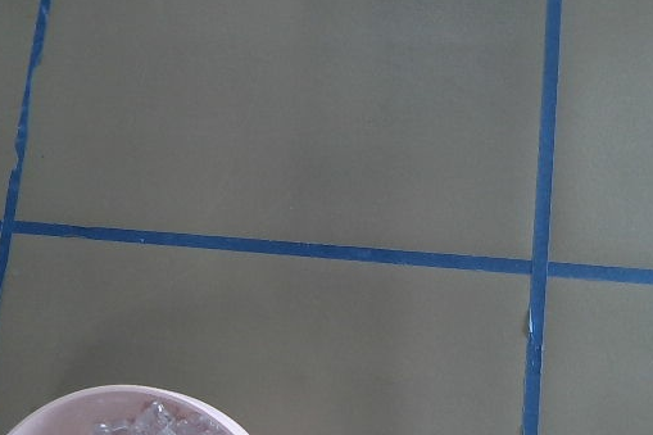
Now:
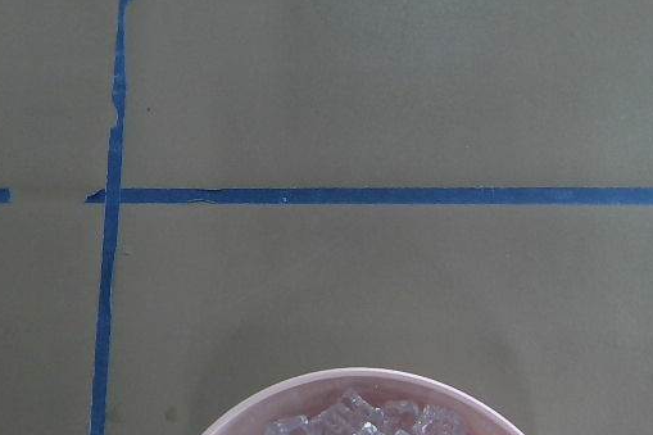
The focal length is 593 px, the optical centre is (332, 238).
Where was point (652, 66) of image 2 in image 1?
[445, 151]
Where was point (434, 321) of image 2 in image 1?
[249, 350]
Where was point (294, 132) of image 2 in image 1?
[155, 185]
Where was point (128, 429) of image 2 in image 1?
[0, 419]
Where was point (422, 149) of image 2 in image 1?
[255, 207]
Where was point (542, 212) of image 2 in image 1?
[344, 266]
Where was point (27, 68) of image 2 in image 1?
out of view
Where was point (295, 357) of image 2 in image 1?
[136, 371]
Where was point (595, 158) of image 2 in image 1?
[392, 225]
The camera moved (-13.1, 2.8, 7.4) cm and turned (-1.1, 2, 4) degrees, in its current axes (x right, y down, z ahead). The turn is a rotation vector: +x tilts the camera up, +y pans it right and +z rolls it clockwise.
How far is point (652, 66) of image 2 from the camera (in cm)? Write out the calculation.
Same point in image 1: (445, 151)
Lens distortion: small
Without the rotation = (445, 151) rotated by (1.1, -2, -4) degrees = (417, 133)
Parallax in x = 417 - 652 = -235 px
Pixels from centre = 417 - 332 = 85 px
Depth = (focal length × move right - pixels from centre × move ahead) / parallax = (593 × (-13.1) - 85 × 7.4) / (-235) = (-7768.3 - 629) / (-235) = -8397.3 / (-235) = 35.7 cm
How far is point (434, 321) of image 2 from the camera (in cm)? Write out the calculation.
Same point in image 1: (249, 350)
Lens distortion: small
Without the rotation = (249, 350) rotated by (1.1, -2, -4) degrees = (236, 345)
Parallax in x = 236 - 434 = -198 px
Pixels from centre = 236 - 332 = -96 px
Depth = (focal length × move right - pixels from centre × move ahead) / parallax = (593 × (-13.1) - (-96) × 7.4) / (-198) = (-7768.3 - (-710.4)) / (-198) = -7057.9 / (-198) = 35.6 cm
